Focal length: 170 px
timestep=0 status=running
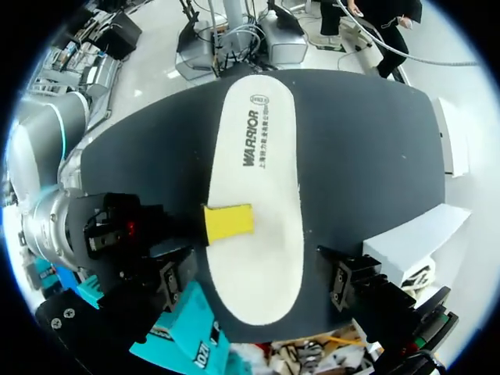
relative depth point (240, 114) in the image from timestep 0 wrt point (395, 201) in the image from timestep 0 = -0.140 metres
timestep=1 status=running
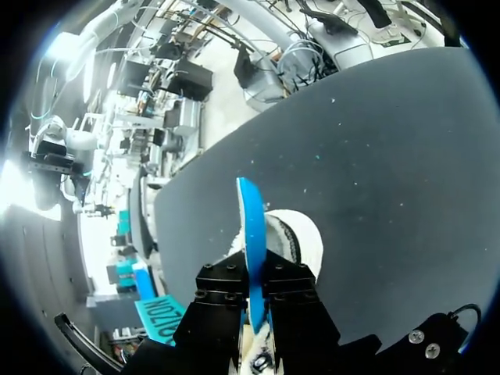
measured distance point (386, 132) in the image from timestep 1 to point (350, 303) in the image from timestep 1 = 0.166 metres
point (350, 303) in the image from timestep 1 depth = 0.116 metres
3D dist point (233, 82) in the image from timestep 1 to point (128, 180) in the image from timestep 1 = 3.403 metres
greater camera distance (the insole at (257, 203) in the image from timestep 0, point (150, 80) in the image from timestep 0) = point (150, 80) in the image from timestep 0
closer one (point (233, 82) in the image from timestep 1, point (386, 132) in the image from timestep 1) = point (386, 132) in the image from timestep 1
